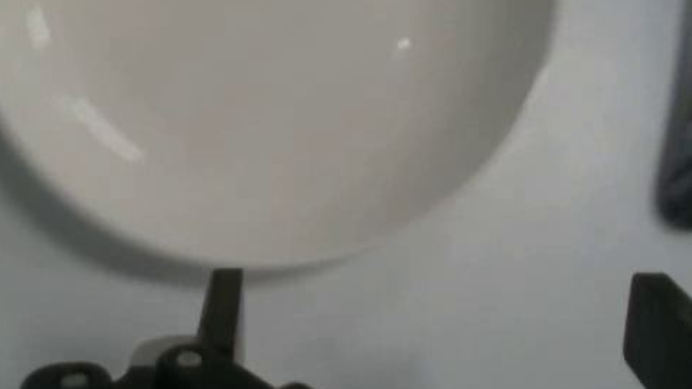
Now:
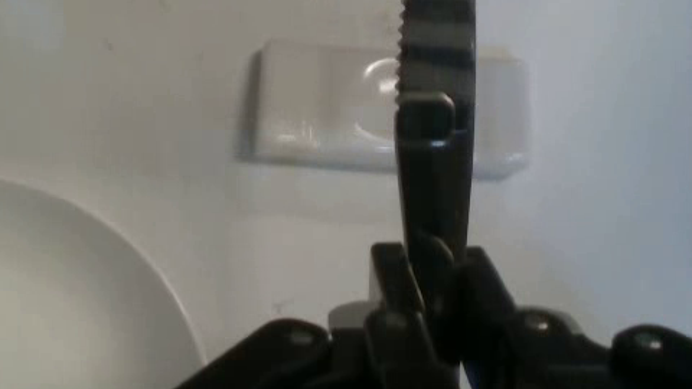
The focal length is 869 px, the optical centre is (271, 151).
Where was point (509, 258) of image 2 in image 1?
out of view
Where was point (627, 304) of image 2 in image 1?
out of view
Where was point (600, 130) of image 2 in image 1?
out of view
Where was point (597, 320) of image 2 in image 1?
out of view
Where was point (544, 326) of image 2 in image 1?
on the gripper
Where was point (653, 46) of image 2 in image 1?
out of view
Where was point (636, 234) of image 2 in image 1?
out of view
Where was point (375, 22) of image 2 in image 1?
out of view
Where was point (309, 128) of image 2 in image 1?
out of view
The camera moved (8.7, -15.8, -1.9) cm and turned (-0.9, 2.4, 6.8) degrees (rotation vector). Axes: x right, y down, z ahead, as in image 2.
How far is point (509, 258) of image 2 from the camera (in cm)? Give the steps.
Match in image 1: out of view, so can't triangulate
Depth by eye: about 34.5 cm
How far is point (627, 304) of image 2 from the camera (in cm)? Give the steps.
Match in image 1: out of view, so can't triangulate
Depth by eye: about 34.6 cm
